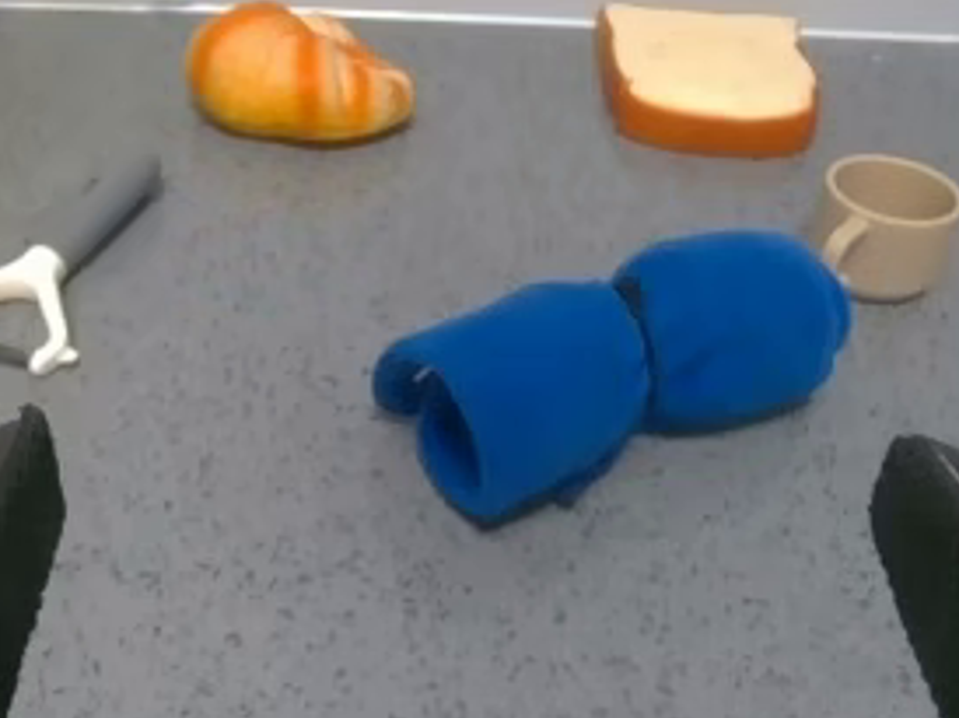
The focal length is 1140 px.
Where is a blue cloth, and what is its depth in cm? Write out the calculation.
Pixel: (673, 348)
Endpoints: (421, 446), (831, 274)
Apparent span = sqrt((831 - 421)**2 + (446 - 274)**2) = 445 px
True span ~ 15.5 cm
Distance from the camera = focal length * true span / apparent span = 1140 * 15.5 / 445 = 39.7 cm
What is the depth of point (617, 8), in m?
0.618
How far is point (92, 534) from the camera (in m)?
0.355
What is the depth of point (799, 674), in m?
0.325
